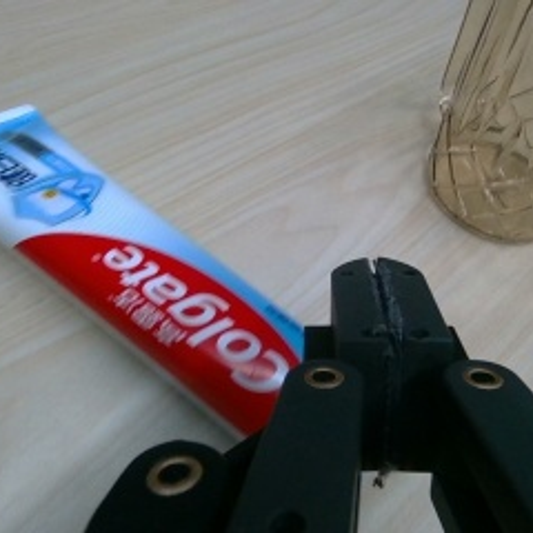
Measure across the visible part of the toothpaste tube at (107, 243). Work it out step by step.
Actual size: about 3.8 cm
Endpoints: (71, 291), (138, 203)
Size in pixels = sqrt((138 - 71)^2 + (291 - 203)^2) = 111 px
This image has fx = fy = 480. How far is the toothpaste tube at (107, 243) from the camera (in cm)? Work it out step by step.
Depth = focal length * actual size / size in pixels = 480 * 3.8 / 111 = 16.4 cm
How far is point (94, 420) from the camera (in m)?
0.151
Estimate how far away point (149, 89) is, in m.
0.240
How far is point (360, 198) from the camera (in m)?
0.222
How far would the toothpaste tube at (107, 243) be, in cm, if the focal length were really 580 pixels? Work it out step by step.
Depth = focal length * actual size / size in pixels = 580 * 3.8 / 111 = 19.9 cm
